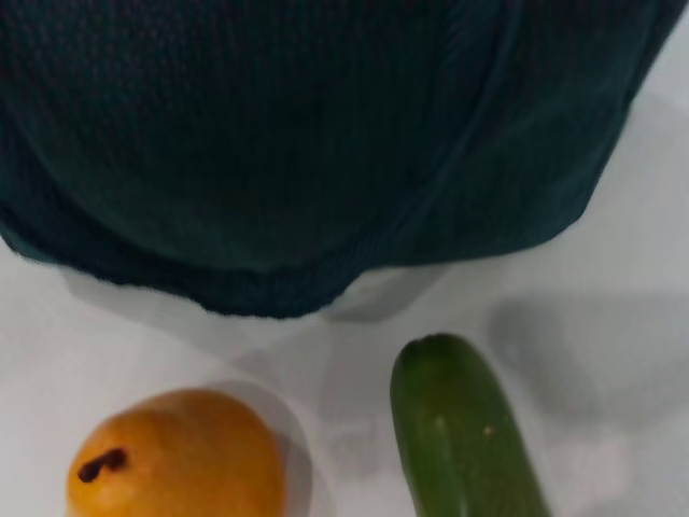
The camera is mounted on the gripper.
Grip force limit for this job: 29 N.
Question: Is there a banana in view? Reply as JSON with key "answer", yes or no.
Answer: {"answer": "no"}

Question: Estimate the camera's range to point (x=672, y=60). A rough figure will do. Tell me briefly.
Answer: The distance from the camera to point (x=672, y=60) is 328 mm.

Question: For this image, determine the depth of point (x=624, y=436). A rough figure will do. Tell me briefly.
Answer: The range from the camera to point (x=624, y=436) is 271 mm.

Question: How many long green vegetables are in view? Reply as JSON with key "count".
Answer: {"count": 1}

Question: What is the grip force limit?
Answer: 29 N

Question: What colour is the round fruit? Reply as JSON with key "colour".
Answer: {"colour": "orange"}

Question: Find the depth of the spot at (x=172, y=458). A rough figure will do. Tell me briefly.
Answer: The camera depth at the spot at (x=172, y=458) is 194 mm.

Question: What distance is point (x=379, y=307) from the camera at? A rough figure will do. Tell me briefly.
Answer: The distance between the lens and point (x=379, y=307) is 295 mm.

